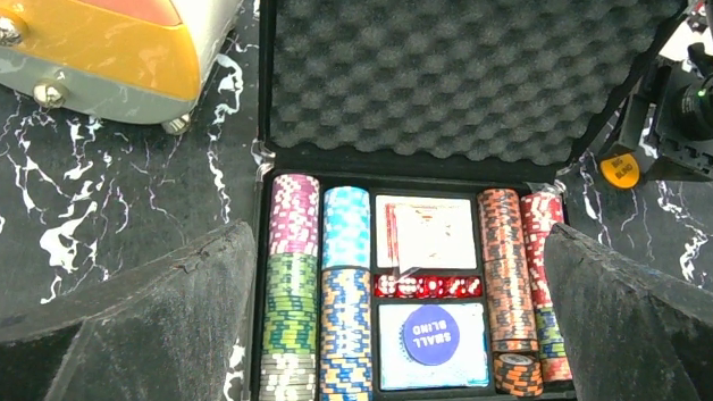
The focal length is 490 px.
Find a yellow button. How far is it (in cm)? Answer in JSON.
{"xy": [620, 167], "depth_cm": 55.4}
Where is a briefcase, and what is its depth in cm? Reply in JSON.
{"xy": [459, 44], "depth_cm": 36.4}
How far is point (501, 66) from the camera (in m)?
0.38
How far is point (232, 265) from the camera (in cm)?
12.8
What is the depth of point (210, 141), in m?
0.45
